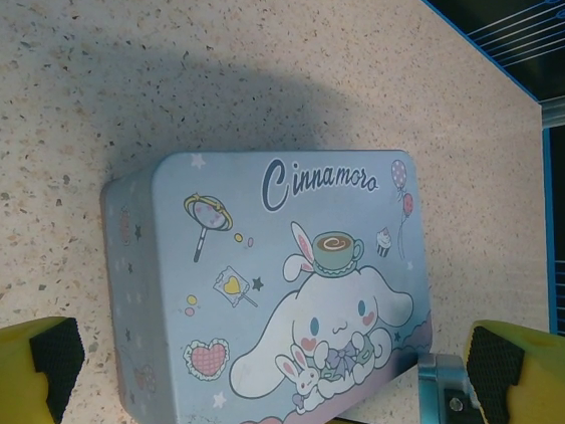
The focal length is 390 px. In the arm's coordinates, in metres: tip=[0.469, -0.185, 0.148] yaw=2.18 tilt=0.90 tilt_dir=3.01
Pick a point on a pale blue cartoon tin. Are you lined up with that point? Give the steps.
Pale blue cartoon tin: pixel (270, 300)
Where the gripper would land if lowered vertically: (157, 308)
Offset right in the picture ≈ 0.049 m
Offset up in the picture ≈ 0.000 m
Picture right, in the arm's axes = (cos(yaw), sin(yaw)) = (cos(2.18), sin(2.18)) = (-0.572, 0.820)
Picture up, in the arm's axes = (-sin(yaw), cos(yaw)) = (-0.820, -0.572)
Move = offset right · picture right + offset up · picture up = 0.049 · (-0.572, 0.820) + 0.000 · (-0.820, -0.572) = (-0.028, 0.040) m
Goal = tip + move = (0.469, -0.185) + (-0.028, 0.040) = (0.441, -0.145) m
Distance to move = √((-0.028)² + 0.040²) = 0.049 m
Lined up (within 0.02 m)? 0.049 ≥ 0.02, so no
